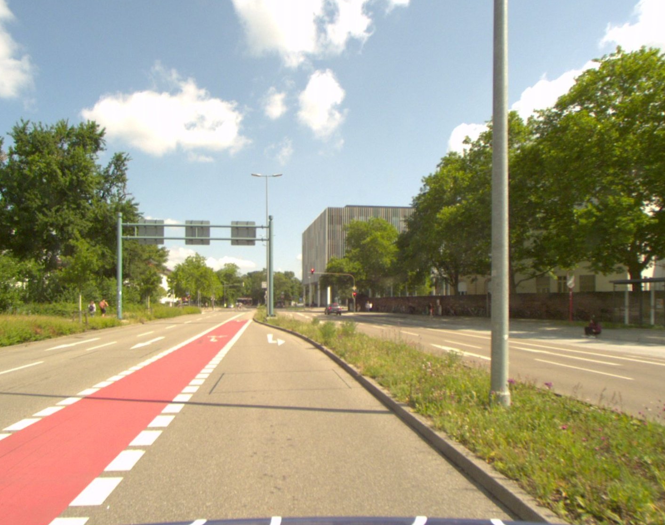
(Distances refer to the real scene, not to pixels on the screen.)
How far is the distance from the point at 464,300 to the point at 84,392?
4313cm

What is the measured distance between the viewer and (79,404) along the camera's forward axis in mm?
6684

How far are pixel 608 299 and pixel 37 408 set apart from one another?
3632 cm

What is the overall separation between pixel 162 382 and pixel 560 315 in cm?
3464

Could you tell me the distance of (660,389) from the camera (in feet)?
28.8

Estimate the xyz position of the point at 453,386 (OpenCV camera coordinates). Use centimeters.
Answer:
(180, 193, 675)

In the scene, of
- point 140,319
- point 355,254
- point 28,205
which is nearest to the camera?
point 140,319

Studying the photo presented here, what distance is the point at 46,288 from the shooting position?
38264 mm

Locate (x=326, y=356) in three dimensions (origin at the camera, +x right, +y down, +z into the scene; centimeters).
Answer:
(-27, 277, 1235)

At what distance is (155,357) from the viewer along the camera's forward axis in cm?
1265

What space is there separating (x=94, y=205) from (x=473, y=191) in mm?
34131

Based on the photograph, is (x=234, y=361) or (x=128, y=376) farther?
(x=234, y=361)

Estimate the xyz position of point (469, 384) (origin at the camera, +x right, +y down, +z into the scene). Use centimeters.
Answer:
(199, 184, 659)

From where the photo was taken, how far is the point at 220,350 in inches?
560

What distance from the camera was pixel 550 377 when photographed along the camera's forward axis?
9659 mm

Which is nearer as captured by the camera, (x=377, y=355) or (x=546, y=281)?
(x=377, y=355)

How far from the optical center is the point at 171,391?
7.83 m

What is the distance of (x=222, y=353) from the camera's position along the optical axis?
534 inches

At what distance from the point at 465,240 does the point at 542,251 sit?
14.2m

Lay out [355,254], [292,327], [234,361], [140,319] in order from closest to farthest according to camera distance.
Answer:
1. [234,361]
2. [292,327]
3. [140,319]
4. [355,254]

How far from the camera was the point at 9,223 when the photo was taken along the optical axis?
3260 centimetres

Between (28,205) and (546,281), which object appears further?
(546,281)

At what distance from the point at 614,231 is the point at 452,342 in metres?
15.4
